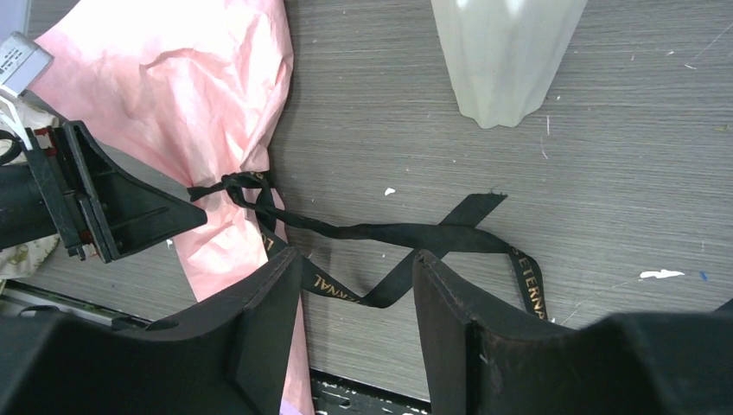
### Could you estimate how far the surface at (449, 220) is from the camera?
0.348 m from the camera.

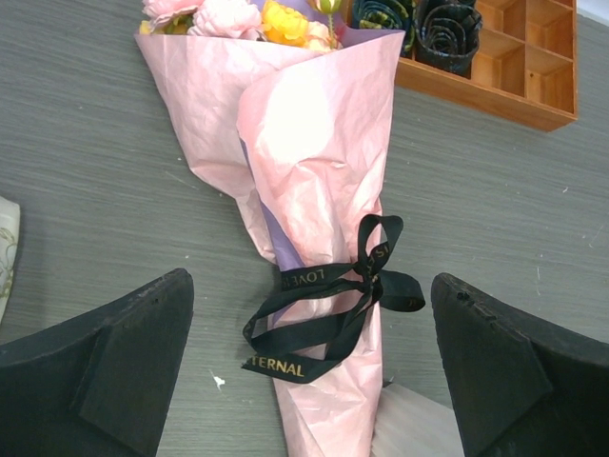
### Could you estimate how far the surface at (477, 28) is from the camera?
0.489 m from the camera.

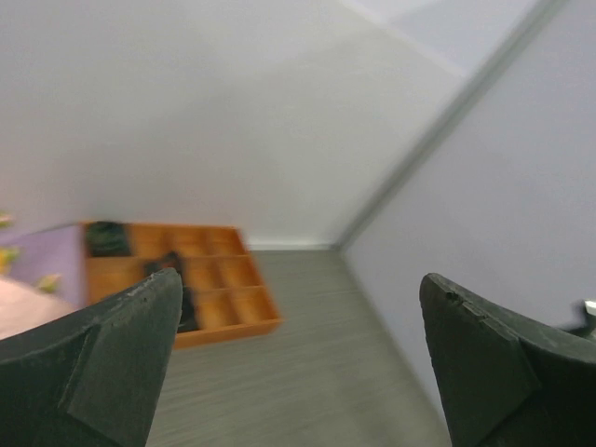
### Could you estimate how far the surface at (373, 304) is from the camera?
1.049 m from the camera.

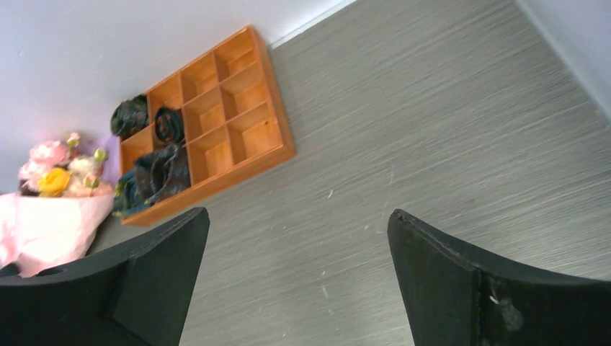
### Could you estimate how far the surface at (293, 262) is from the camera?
0.457 m from the camera.

